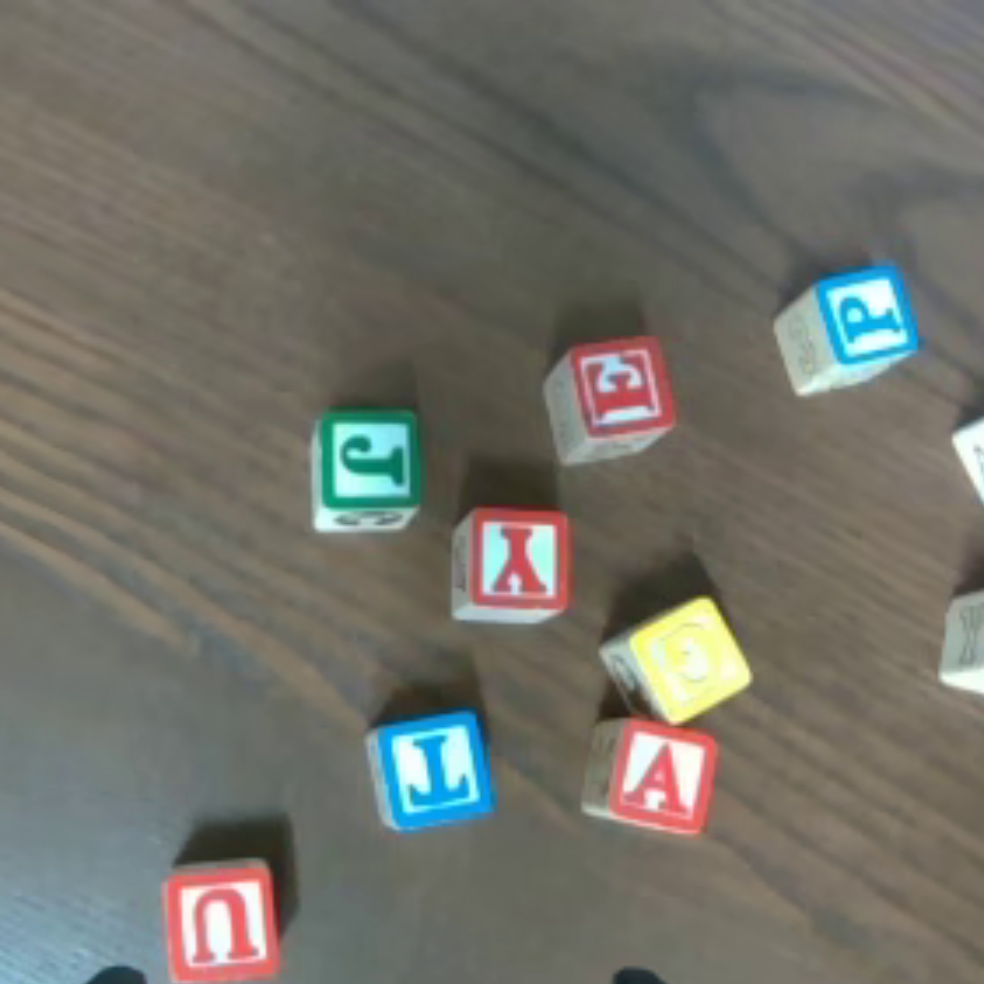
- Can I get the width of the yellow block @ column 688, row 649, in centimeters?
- 2.9 cm.
